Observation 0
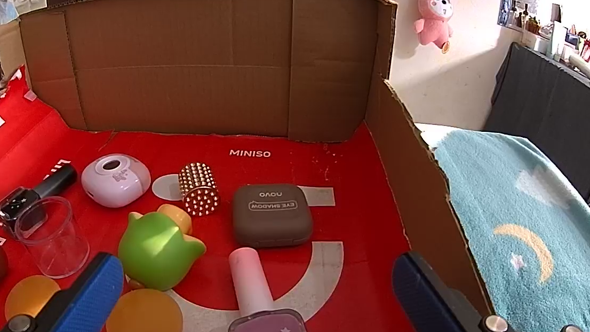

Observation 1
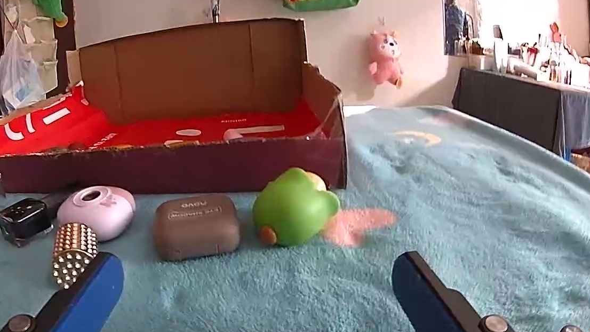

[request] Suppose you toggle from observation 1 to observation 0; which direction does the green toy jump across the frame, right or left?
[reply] left
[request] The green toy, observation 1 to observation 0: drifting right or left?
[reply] left
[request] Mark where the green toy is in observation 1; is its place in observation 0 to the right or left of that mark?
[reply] left
